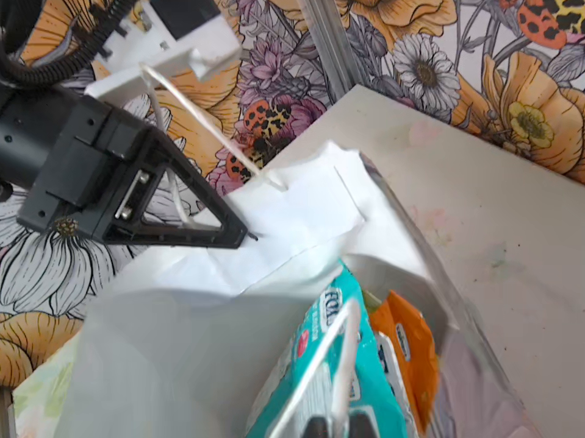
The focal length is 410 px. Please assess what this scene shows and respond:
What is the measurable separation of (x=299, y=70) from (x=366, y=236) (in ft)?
1.64

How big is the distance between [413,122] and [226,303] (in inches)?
16.65

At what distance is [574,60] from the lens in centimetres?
34.7

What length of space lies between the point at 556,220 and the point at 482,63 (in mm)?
185

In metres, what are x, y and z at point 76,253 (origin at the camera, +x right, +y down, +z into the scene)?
(-0.304, 0.044, 0.630)

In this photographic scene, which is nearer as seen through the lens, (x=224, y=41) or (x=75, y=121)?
(x=75, y=121)

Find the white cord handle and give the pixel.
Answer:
[301, 387]

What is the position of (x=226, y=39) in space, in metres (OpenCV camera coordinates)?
(-0.038, -0.099, 0.243)

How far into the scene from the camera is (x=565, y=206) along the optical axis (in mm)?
425

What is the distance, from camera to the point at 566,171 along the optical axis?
44.4 cm

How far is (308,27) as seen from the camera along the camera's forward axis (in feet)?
2.13

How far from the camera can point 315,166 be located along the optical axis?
0.855ft

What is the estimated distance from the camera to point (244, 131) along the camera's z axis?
2.234 feet

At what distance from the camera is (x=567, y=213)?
419mm

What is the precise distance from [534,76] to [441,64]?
13.2 centimetres

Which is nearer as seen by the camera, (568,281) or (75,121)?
(75,121)

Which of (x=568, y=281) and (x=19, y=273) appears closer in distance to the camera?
(x=568, y=281)

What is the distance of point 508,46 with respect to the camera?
1.304 ft
